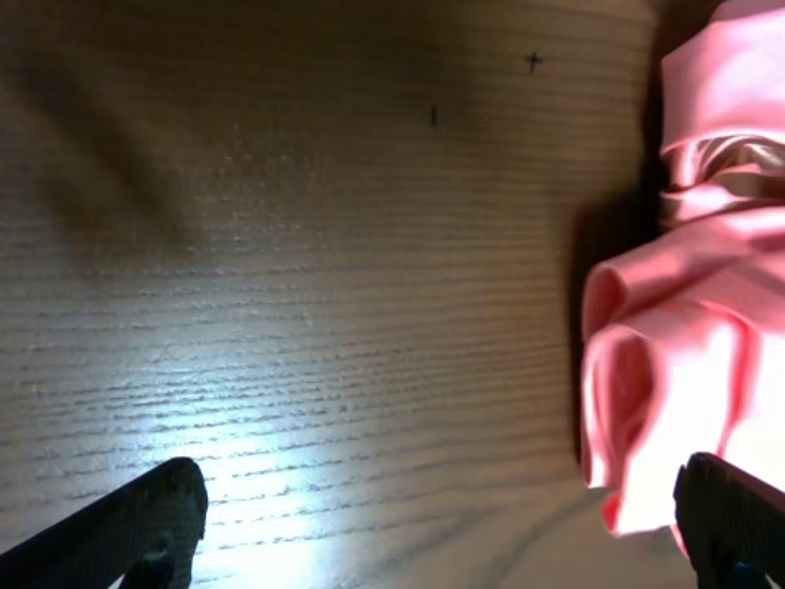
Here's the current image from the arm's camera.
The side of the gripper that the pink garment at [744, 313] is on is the right.
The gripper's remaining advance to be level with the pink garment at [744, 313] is 3.3 inches.
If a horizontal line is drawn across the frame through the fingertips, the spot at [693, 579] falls below it.
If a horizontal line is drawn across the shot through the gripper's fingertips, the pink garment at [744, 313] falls above it.
